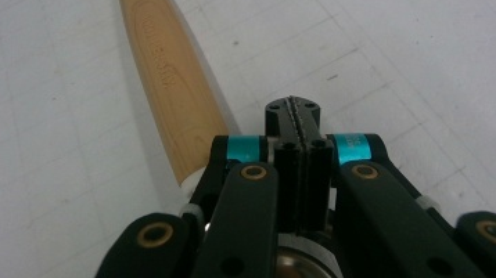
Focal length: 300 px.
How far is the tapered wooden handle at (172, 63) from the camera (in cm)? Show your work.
Real size ≈ 2.1 cm
Edge pixels: (140, 75), (194, 55)
Size in the image = √((194 - 140)² + (75 - 55)²) = 58 px
Depth = focal length × real size / size in the image = 300 × 2.1 / 58 = 10.9 cm
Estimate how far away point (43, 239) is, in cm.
10.8
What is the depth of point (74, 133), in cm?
12.4
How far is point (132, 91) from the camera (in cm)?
12.9
